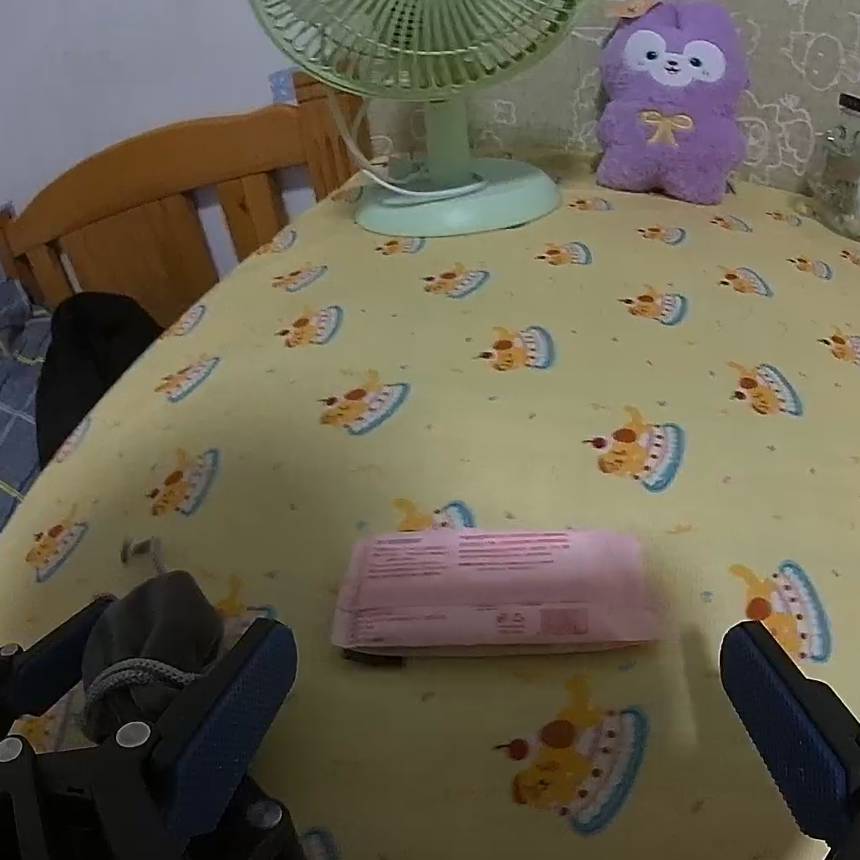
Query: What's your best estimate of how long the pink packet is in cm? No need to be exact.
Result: 9
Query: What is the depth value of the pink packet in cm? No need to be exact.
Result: 15
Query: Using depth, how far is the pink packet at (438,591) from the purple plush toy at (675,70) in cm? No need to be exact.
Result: 45
